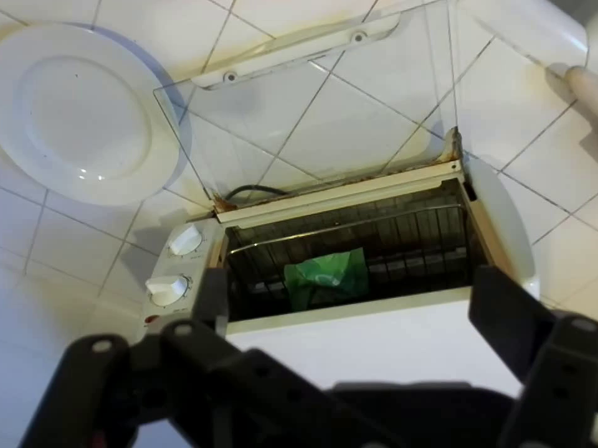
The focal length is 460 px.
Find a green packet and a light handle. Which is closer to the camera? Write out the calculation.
Green packet: at (327, 277), depth ≈ 49.9 cm
Light handle: at (293, 53), depth ≈ 40.8 cm
Comparison: 40.8 < 49.9
Closer to the camera: light handle
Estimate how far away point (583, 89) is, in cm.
41.5
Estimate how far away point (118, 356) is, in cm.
10.5
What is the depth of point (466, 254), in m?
0.500
